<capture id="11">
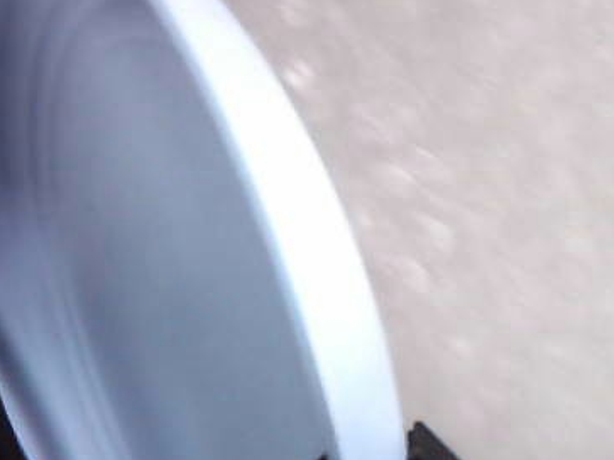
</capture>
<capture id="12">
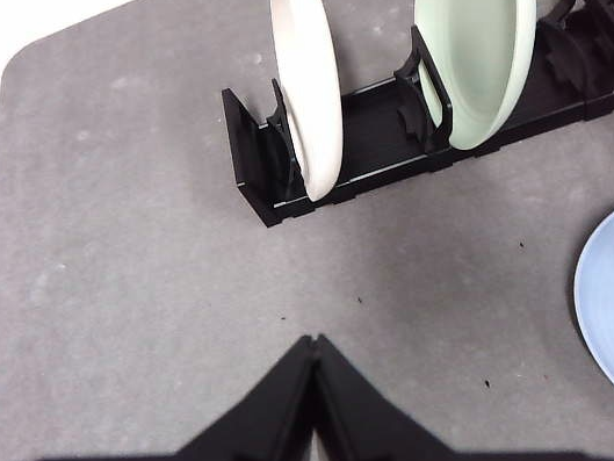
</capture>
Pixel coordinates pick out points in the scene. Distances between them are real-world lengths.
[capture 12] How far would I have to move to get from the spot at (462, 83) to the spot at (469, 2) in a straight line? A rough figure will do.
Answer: 7 centimeters
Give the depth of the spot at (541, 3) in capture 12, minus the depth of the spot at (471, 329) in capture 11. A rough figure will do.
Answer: 22 centimeters
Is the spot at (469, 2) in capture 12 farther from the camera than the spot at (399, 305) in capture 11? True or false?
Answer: True
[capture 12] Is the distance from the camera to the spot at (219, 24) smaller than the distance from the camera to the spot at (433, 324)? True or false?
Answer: False
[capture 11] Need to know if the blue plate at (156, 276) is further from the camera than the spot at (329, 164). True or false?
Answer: False
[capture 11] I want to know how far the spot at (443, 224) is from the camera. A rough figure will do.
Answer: 36 centimeters
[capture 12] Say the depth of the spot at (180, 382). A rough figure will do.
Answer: 48 centimeters
